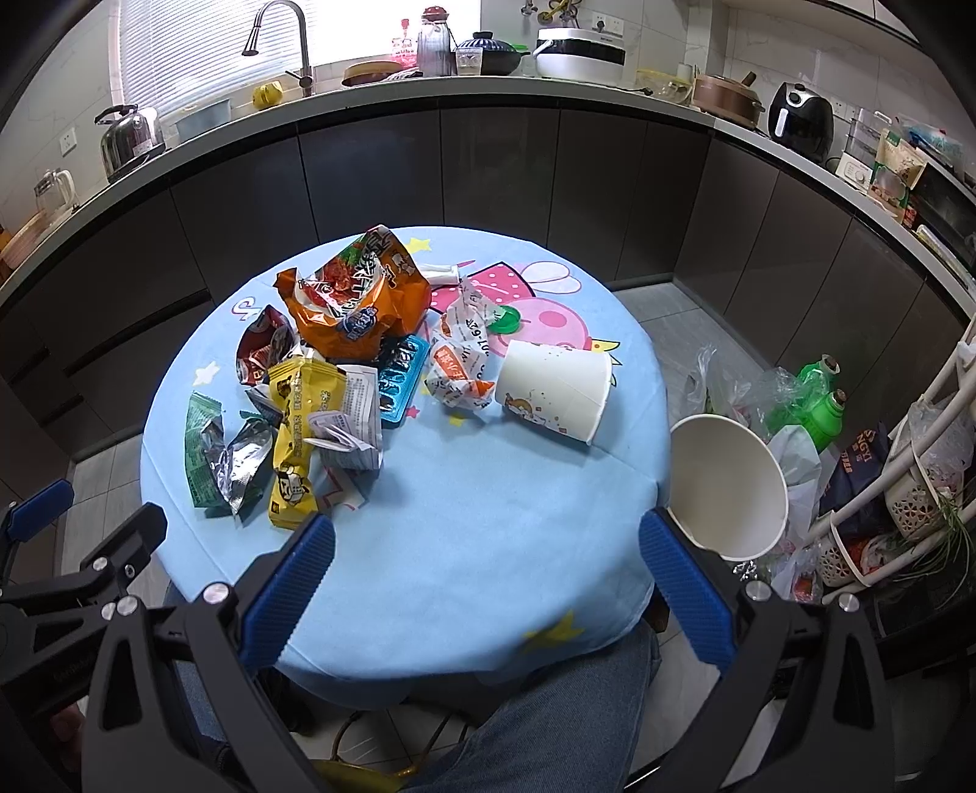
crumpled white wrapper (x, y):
(458, 360)
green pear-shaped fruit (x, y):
Green pear-shaped fruit not found
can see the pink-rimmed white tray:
Nope
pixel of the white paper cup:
(552, 391)
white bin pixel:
(726, 485)
